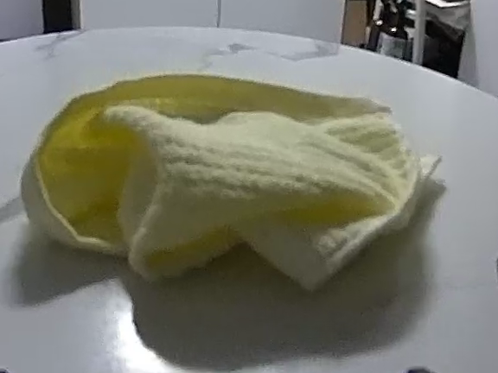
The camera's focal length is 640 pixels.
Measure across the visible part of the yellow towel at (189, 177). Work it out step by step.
True size ≈ 16.4 cm
Endpoints: (27, 166), (419, 193)
Apparent size = √((419 − 27)² + (193 − 166)²) = 393 px
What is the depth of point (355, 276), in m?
0.262
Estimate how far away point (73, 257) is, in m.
0.266
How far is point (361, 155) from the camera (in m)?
0.278
